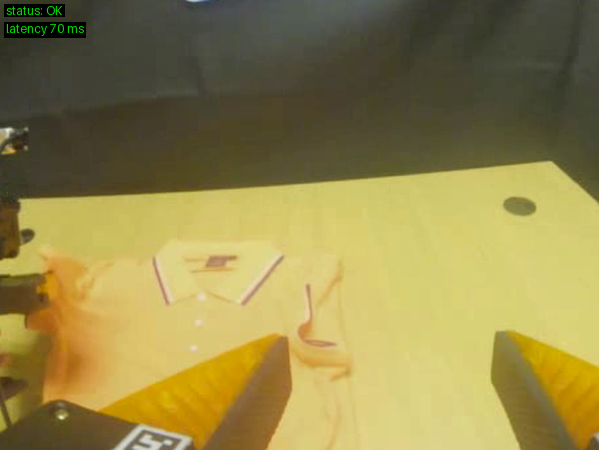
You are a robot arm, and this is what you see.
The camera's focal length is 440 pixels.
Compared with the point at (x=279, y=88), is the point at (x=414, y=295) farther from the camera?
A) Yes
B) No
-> B)
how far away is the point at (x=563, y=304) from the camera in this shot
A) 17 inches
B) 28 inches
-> A)
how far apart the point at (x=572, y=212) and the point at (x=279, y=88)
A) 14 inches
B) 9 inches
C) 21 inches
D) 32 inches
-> C)
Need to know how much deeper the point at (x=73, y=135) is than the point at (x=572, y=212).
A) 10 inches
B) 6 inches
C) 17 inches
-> B)
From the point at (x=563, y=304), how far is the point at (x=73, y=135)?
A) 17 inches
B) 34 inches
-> B)
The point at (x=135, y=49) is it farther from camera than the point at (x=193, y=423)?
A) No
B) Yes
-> B)
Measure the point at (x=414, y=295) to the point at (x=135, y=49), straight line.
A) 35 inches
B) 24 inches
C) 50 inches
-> B)
